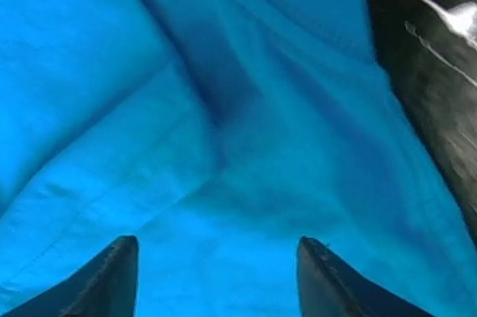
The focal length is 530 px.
- Give a pixel on the cloth, and its distance along the optical axis in cm.
- (55, 54), 17.0 centimeters
